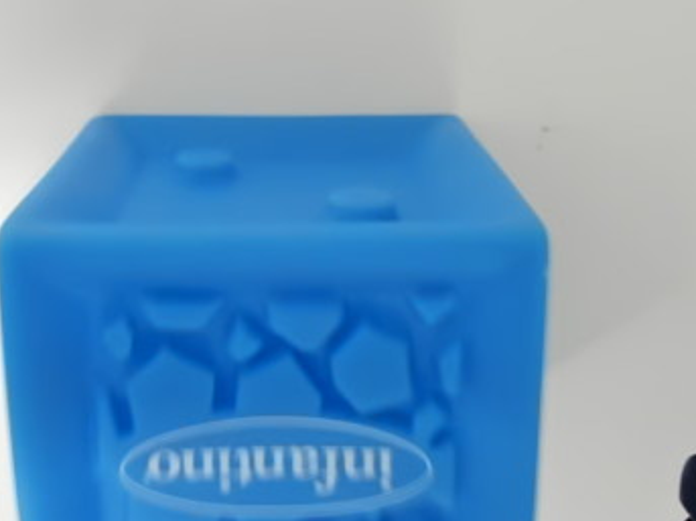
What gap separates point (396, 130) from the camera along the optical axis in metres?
0.143

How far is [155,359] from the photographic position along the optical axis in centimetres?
10.4

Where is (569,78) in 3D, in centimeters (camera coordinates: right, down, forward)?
(3.1, -2.6, 14.5)

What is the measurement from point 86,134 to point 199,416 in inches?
1.95

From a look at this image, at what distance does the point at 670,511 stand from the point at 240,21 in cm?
10.3

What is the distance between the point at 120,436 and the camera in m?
0.106

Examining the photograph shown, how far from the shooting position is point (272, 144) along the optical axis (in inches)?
5.51

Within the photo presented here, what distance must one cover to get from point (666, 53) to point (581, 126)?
0.015 metres

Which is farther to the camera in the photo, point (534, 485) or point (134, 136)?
point (134, 136)

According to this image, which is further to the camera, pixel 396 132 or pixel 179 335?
pixel 396 132

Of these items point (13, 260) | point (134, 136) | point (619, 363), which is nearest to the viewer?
point (13, 260)

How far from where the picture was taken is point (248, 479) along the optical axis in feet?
0.356

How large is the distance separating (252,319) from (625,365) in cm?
7.8

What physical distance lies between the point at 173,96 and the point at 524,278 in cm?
6.4

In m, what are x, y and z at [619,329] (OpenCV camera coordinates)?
(0.041, 0.010, 0.159)

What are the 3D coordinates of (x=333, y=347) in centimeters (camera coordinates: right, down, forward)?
(-0.1, 0.9, 10.5)

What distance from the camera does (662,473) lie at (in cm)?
16.7

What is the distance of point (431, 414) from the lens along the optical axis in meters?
0.107

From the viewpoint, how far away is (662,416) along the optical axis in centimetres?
16.4

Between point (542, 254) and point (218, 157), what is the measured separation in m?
0.049

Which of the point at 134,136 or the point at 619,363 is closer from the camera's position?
the point at 134,136

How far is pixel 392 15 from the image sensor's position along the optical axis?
14.1 cm

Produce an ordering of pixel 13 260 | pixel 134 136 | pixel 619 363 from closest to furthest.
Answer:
pixel 13 260, pixel 134 136, pixel 619 363
